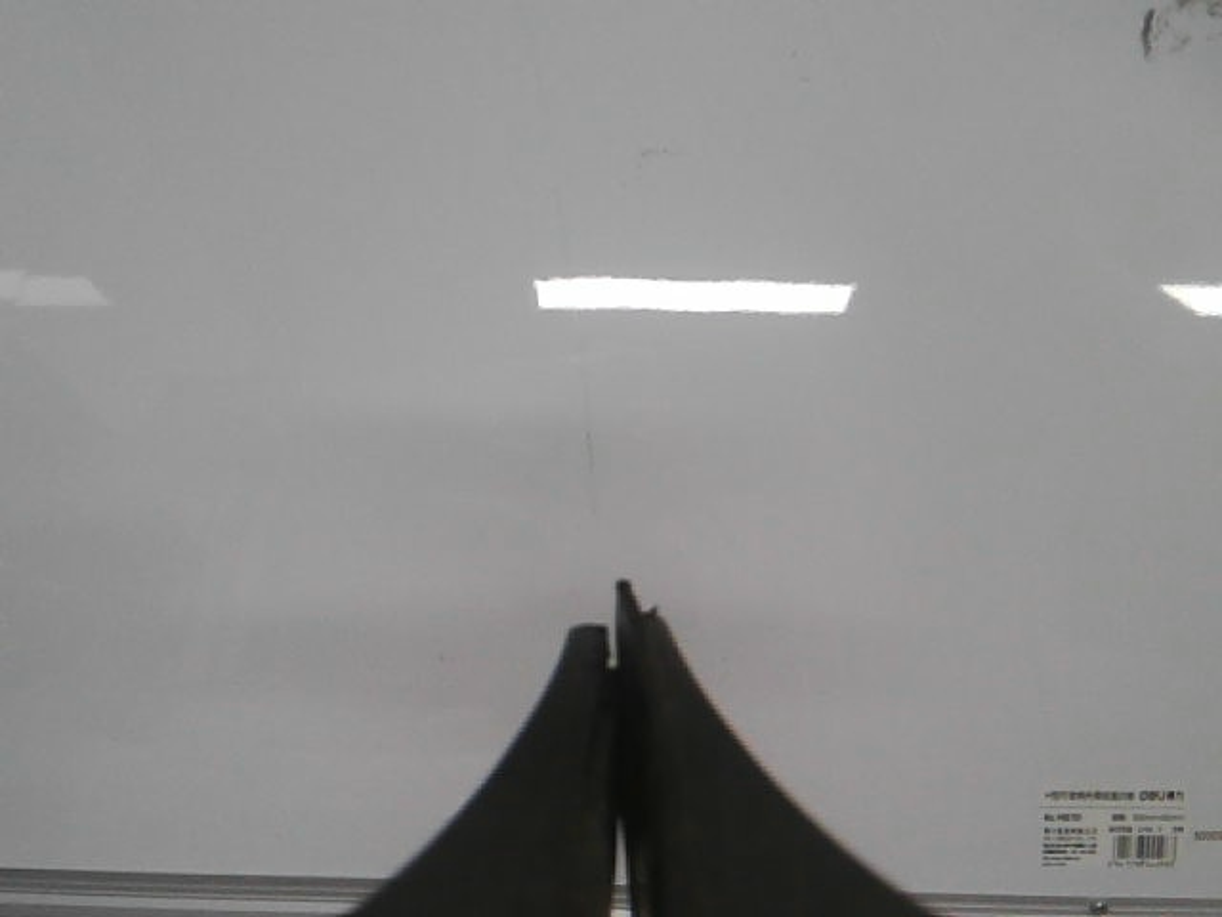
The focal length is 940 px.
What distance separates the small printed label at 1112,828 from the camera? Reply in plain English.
The depth of the small printed label at 1112,828 is 12.8in.
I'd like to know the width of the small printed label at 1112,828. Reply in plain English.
The width across the small printed label at 1112,828 works out to 1.1in.
